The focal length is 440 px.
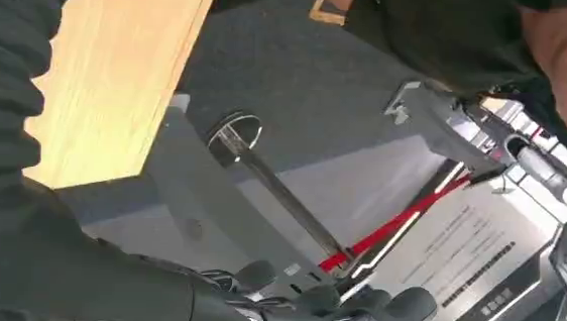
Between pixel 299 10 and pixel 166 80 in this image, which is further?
pixel 299 10

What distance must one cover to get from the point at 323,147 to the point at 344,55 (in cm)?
90.4

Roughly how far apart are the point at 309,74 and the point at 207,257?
1.372 meters

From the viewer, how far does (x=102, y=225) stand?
7.201 feet

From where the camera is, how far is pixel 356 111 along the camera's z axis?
337.5cm

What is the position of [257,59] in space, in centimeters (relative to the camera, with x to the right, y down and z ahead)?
(-11.6, -48.8, 217.5)

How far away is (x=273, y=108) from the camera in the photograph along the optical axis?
100.81 inches

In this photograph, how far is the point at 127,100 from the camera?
2.008 ft

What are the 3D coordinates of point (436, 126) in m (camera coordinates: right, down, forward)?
(1.291, -0.286, 3.585)

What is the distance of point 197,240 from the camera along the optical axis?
161.5 centimetres

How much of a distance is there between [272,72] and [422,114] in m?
1.864

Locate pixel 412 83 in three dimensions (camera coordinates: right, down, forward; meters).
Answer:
(1.126, -0.673, 3.753)

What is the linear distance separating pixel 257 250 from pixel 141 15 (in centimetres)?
105.3

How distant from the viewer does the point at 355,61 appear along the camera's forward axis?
9.280ft

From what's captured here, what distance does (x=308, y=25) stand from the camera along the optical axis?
7.417 ft

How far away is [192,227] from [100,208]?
70.0 centimetres

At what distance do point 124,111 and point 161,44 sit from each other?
0.107 meters

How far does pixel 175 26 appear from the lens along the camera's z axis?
22.93 inches

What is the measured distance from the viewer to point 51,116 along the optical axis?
550 mm

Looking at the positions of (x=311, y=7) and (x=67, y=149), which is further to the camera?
(x=311, y=7)

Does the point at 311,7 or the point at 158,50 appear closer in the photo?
the point at 158,50
